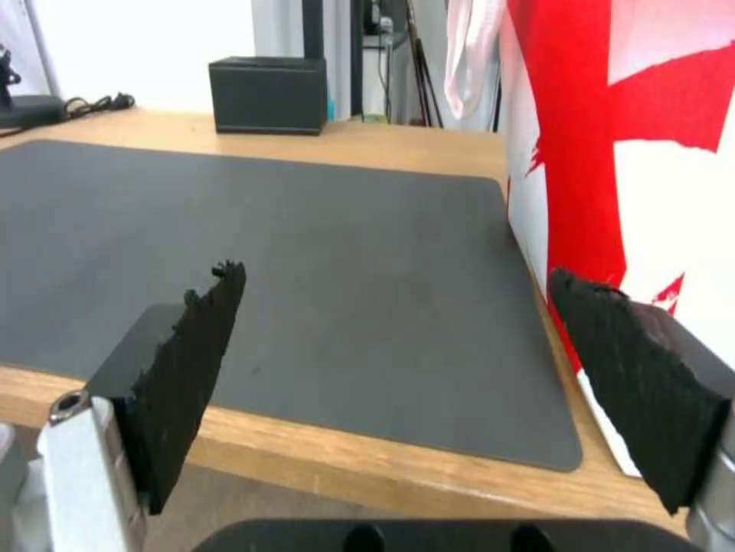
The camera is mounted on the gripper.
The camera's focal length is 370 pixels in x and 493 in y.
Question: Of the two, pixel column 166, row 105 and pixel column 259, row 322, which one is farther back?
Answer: Pixel column 166, row 105.

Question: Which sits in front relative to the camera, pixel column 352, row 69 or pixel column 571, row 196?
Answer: Pixel column 571, row 196.

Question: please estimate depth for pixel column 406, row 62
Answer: 2.788 m.

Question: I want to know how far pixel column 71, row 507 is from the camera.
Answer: 0.060 m.

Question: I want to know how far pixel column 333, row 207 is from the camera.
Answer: 0.465 m.

